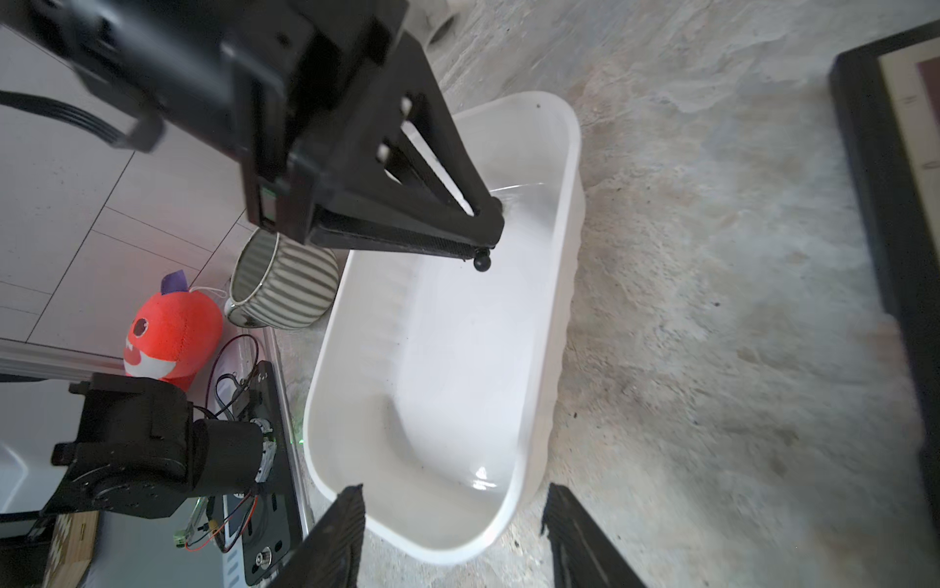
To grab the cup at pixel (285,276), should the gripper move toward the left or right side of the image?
left
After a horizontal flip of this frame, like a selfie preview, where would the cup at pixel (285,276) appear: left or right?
right
